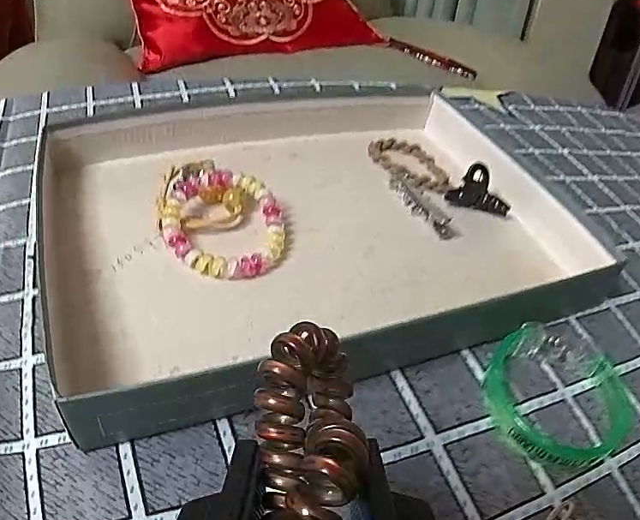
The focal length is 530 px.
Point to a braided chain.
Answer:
(409, 170)

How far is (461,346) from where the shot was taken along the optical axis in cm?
23.8

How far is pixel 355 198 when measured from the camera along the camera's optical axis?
32.1cm

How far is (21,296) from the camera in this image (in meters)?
0.231

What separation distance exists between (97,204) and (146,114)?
7.1cm

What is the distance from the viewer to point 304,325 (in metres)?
0.133

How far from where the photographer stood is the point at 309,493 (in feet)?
0.318

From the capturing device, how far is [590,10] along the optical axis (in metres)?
1.068

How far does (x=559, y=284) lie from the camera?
240 millimetres

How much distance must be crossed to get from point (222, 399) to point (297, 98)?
0.784ft

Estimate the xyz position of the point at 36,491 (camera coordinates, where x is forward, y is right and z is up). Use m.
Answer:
(0.161, -0.105, -0.083)

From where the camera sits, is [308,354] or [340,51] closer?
[308,354]

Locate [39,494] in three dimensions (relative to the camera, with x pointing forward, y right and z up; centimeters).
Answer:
(16.1, -10.4, -8.4)

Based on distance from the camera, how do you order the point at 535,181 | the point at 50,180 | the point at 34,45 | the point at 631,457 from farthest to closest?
the point at 34,45 > the point at 535,181 > the point at 50,180 > the point at 631,457

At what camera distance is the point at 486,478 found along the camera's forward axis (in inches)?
7.53

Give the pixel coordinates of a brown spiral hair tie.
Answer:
[307,420]

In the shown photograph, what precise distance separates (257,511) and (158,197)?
221 mm

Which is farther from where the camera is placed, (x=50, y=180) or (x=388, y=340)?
(x=50, y=180)

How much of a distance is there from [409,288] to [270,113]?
0.546ft
